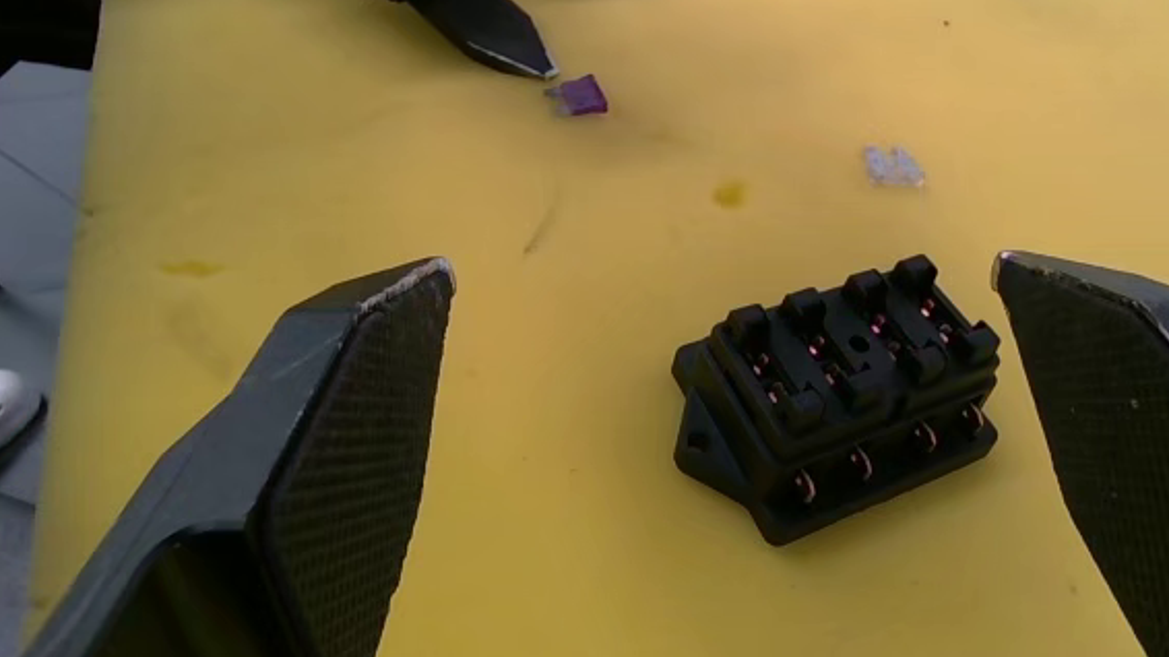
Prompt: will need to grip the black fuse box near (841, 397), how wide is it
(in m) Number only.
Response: 0.051

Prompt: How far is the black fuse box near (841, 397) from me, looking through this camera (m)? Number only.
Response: 0.178

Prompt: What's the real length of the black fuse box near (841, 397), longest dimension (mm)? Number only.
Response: 78

